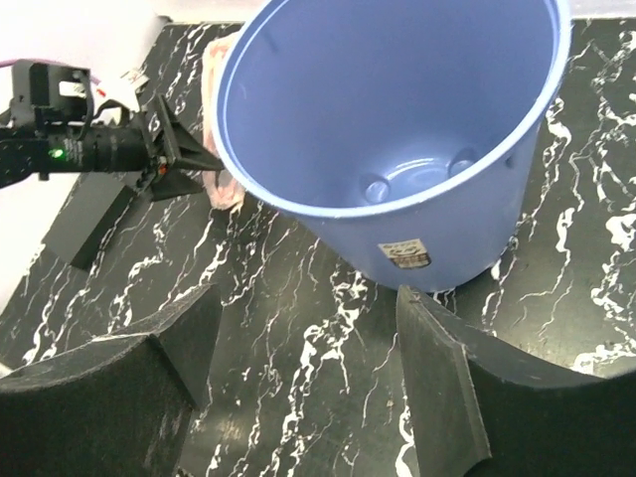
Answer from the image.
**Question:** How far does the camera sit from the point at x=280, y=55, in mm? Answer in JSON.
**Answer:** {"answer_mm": 384}

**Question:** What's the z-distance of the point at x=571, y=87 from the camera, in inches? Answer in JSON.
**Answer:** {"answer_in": 20.6}

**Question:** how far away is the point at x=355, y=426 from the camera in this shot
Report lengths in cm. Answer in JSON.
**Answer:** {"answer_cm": 46.5}

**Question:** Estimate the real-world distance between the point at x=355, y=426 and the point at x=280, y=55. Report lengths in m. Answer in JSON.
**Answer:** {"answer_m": 0.384}

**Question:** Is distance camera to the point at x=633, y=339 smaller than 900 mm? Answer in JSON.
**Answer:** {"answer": true}

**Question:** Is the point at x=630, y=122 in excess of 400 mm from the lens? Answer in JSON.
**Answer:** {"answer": true}

